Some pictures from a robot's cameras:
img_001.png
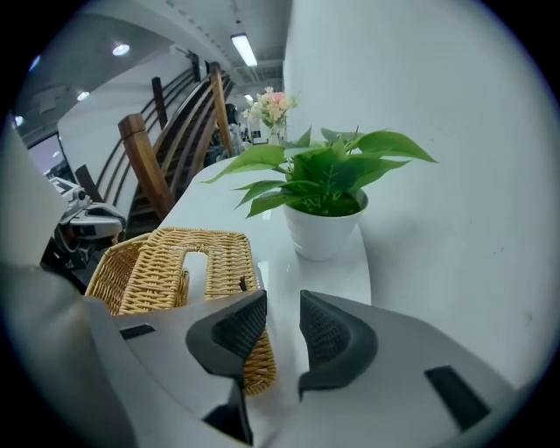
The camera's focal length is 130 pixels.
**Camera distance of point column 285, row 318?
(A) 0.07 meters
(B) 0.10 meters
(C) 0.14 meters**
C

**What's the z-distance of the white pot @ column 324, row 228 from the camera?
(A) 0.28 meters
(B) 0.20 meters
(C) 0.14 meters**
C

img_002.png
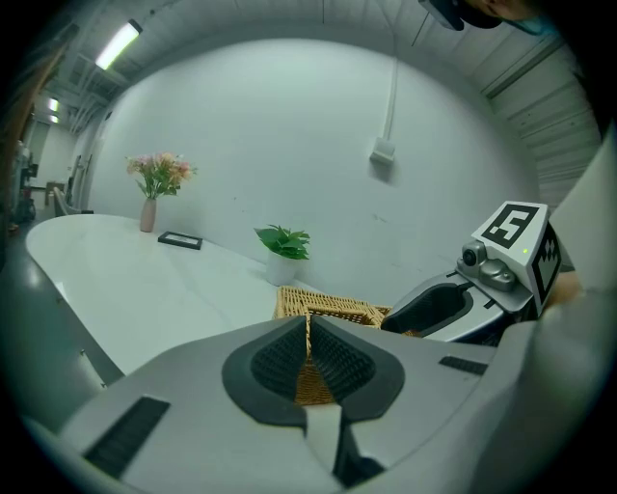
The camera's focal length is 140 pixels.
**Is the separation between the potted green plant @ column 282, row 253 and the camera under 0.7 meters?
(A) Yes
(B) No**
A

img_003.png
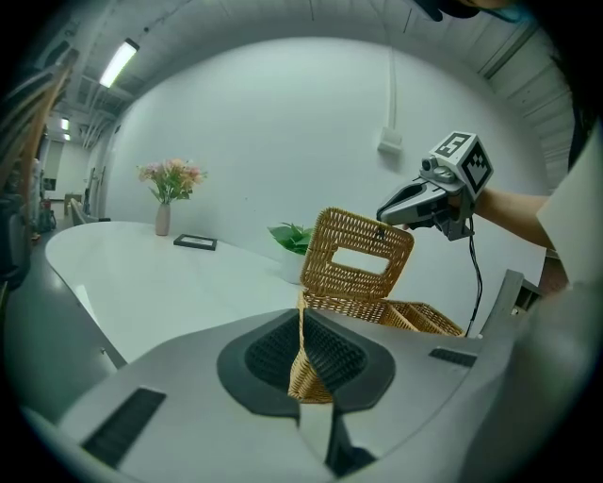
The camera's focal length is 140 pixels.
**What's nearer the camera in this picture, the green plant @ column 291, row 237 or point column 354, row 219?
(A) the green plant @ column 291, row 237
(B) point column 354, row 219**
B

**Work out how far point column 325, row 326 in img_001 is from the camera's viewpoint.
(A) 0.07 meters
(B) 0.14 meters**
A

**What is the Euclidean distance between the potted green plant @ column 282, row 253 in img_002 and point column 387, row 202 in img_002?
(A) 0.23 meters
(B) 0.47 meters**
B

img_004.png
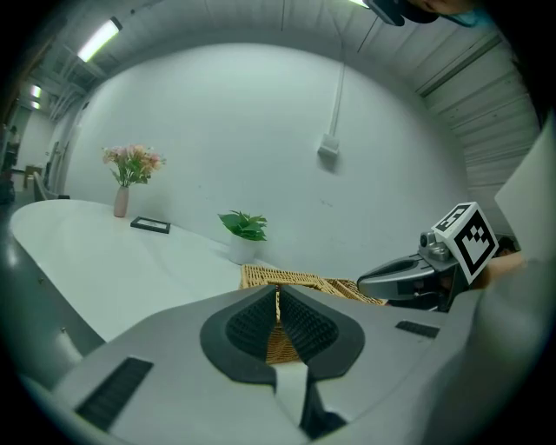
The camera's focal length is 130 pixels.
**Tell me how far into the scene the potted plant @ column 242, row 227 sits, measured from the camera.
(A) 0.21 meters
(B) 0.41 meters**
B

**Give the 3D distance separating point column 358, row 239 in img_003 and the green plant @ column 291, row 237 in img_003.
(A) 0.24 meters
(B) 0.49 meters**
A

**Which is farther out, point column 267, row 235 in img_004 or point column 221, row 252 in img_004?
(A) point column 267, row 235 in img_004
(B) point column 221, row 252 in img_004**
A

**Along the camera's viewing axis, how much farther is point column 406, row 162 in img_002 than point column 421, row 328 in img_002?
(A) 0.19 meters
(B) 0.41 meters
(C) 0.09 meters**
B

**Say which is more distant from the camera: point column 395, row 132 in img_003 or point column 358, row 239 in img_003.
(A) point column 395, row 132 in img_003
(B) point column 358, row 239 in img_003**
A

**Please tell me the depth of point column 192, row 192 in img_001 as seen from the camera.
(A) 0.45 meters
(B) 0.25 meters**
A

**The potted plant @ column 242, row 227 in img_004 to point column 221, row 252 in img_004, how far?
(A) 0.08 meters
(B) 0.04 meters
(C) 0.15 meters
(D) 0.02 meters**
C

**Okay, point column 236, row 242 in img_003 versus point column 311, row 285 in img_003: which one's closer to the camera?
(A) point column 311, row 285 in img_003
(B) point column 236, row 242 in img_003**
A

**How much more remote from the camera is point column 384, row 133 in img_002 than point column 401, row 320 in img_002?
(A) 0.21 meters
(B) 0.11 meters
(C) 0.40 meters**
C

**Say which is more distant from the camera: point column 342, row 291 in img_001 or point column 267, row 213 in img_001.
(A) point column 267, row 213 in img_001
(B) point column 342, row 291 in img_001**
A

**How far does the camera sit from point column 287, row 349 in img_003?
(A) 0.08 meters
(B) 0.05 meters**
A

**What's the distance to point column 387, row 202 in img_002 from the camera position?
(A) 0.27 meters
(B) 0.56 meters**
B

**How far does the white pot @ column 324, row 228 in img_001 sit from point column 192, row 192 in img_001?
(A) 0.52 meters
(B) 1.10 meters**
A

